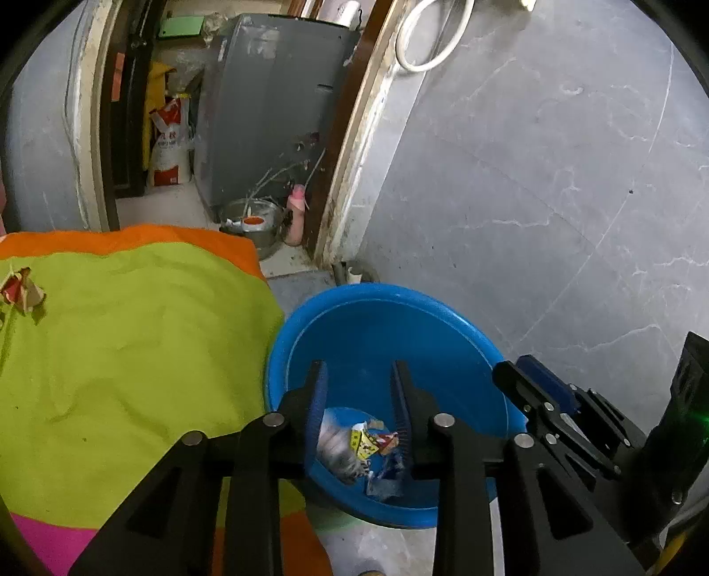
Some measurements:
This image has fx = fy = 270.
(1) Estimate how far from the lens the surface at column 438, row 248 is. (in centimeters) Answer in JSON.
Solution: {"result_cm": 68.8}
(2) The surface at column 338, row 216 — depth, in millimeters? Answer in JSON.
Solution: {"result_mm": 839}
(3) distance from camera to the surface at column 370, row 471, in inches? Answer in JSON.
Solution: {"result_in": 14.6}
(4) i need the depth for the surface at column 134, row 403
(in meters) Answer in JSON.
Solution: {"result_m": 0.098}
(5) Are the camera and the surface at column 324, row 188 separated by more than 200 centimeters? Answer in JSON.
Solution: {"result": false}
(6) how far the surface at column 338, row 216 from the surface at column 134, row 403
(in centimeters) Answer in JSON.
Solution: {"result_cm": 80.7}
